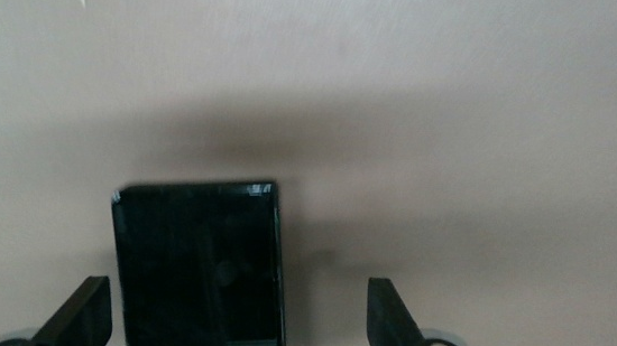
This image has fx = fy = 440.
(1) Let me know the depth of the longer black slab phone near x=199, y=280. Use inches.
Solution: 7.0 inches.
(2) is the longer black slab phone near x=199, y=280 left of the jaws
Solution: Yep.
